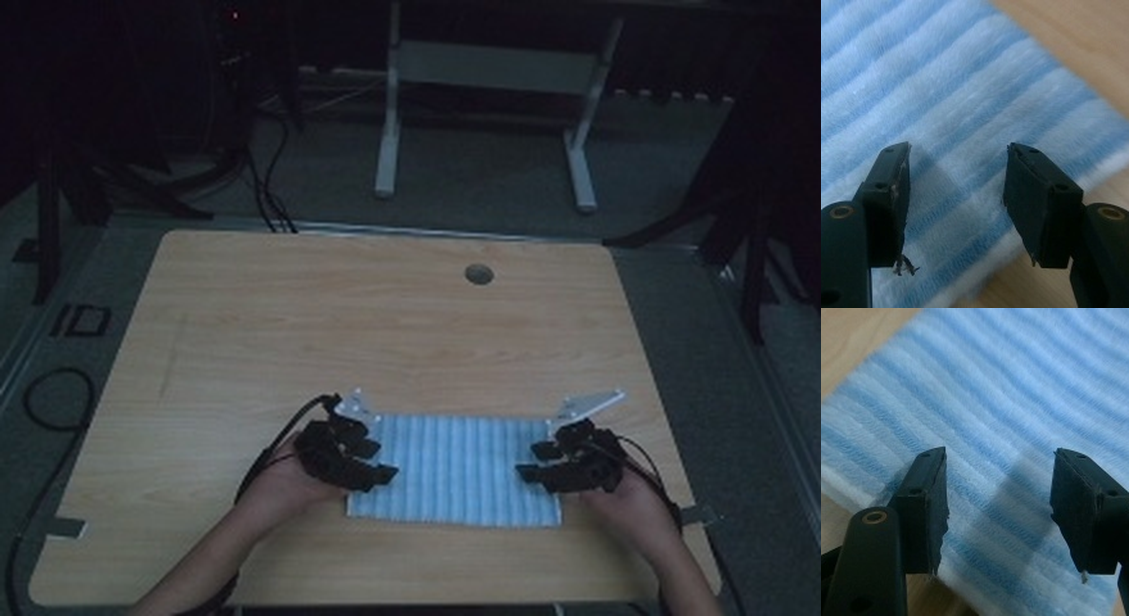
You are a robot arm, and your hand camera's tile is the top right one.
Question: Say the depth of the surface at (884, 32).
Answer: 5.4 inches

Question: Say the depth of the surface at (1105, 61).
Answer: 5.7 inches

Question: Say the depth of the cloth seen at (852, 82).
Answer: 4.9 inches

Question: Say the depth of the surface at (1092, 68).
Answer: 5.7 inches

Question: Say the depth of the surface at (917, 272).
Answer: 3.7 inches

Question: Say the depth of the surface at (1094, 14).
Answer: 6.0 inches

